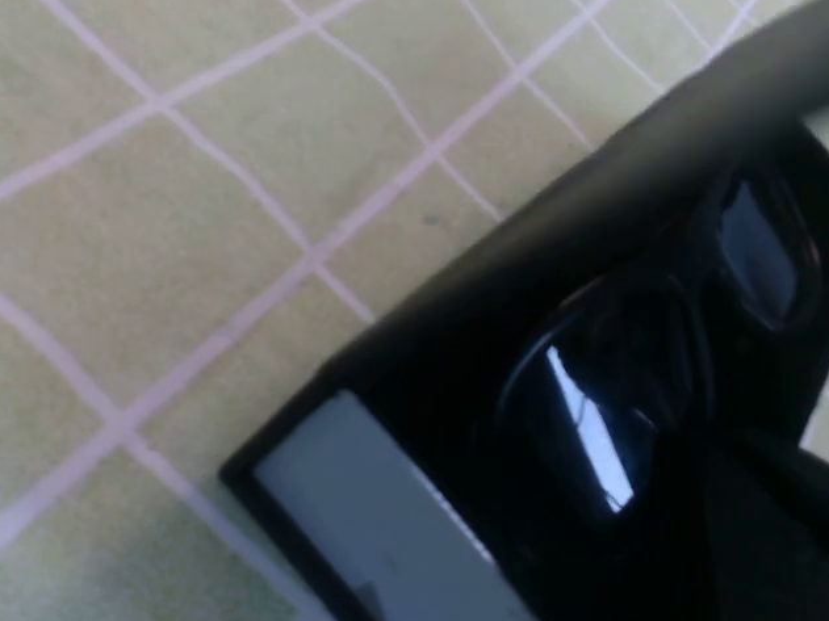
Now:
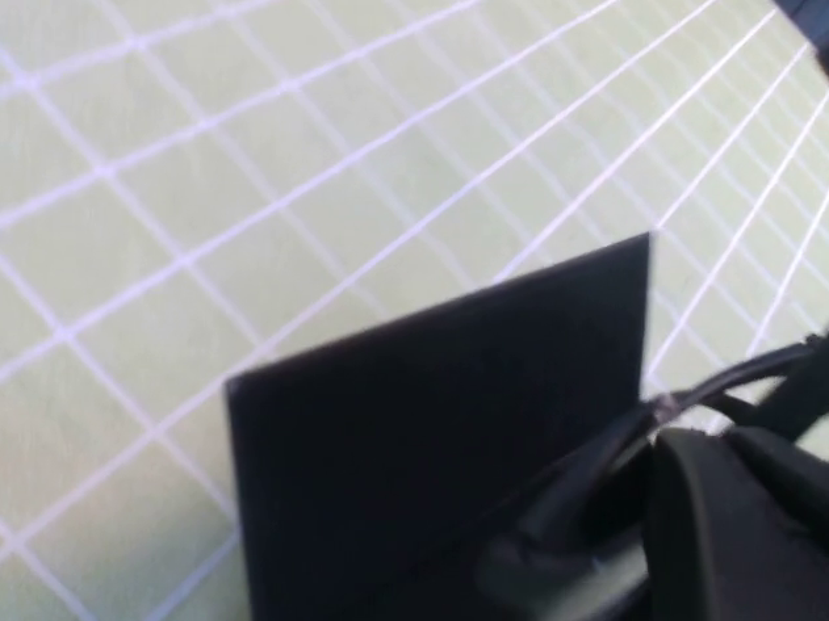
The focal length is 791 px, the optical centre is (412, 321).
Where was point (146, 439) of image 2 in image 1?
[144, 118]
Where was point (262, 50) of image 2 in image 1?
out of view
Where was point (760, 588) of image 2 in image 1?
on the gripper
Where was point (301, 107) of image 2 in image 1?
out of view
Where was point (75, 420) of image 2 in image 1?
[22, 75]
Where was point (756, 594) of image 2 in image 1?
on the gripper
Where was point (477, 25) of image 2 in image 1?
out of view
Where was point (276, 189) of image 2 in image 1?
out of view
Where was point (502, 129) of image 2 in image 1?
out of view
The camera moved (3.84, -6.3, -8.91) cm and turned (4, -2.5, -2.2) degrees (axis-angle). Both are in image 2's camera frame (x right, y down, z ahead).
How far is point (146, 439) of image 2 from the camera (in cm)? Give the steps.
Match in image 1: (144, 118)
Lens distortion: small
Corrected for the turn = (144, 118) rotated by (-4, 2.5, 2.2) degrees = (192, 169)
Shift in y = 169 - 439 = -270 px
Pixels from centre = 169 - 321 = -152 px
Depth = (focal length × move down - pixels from centre × move ahead) / shift = (791 × (-6.3) - (-152) × (-8.91)) / (-270) = (-4983.3 - 1354.32) / (-270) = -6337.62 / (-270) = 23.5 cm
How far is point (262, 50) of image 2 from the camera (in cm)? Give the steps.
Match in image 1: out of view, so can't triangulate
Depth ≈ 33.9 cm
